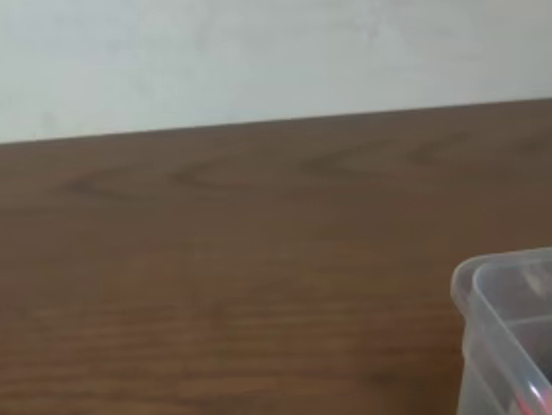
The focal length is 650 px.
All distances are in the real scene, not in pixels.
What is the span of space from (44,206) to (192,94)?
18.0 centimetres

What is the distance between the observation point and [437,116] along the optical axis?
64.0cm

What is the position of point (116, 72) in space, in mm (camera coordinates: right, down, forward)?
(-142, -119, 567)

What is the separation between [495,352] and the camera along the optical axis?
0.743ft

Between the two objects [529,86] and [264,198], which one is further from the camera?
[529,86]

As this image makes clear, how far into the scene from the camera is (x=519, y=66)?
25.53 inches

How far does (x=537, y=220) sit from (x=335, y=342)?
0.663ft

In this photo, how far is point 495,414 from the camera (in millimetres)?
245

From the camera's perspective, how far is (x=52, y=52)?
546 millimetres

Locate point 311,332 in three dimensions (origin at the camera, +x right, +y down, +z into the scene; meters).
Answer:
(0.020, 0.071, 0.368)

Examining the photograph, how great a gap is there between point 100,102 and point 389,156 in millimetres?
261

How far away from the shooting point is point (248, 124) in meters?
0.619

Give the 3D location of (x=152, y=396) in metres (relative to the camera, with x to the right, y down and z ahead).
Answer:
(-0.063, 0.095, 0.323)

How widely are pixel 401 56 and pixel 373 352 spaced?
34.8 cm

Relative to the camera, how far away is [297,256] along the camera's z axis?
433 millimetres

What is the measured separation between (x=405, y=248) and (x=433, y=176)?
11.1 cm

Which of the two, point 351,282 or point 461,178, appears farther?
point 461,178

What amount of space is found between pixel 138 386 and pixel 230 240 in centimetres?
14.3

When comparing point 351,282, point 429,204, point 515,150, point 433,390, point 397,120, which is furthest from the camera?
point 397,120

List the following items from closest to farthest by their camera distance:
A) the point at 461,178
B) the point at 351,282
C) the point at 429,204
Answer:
the point at 351,282 → the point at 429,204 → the point at 461,178

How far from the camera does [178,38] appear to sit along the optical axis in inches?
22.16

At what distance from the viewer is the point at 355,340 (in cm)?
36.3

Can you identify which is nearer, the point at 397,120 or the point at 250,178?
the point at 250,178
